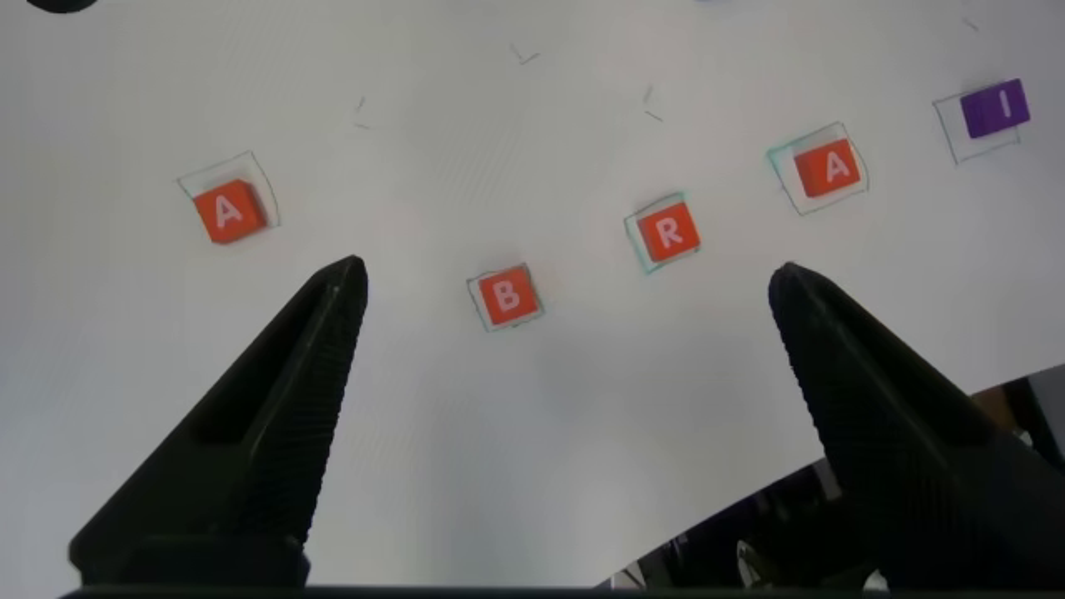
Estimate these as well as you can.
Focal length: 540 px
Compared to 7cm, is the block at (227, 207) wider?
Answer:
no
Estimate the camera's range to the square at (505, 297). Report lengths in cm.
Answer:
about 33.2cm
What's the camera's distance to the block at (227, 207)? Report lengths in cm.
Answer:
about 31.9cm
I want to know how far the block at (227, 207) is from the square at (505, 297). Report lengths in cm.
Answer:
about 17.4cm
